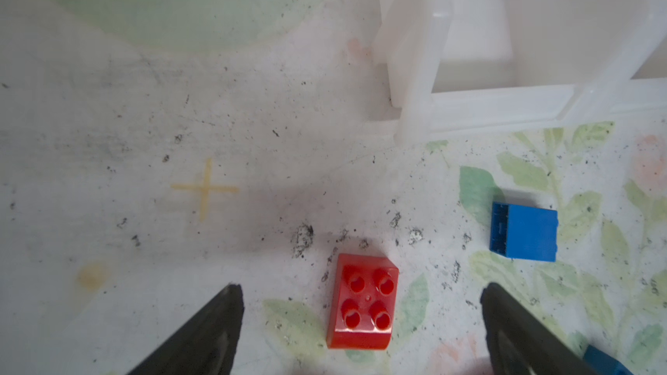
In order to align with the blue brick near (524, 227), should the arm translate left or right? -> Right
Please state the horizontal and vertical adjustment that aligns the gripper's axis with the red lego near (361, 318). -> Left by 2 millimeters and down by 42 millimeters
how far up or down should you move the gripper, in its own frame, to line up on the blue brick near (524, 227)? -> Down by 25 millimeters
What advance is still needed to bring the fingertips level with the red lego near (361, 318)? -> 21 millimeters
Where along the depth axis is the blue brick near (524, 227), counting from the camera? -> 164 millimeters
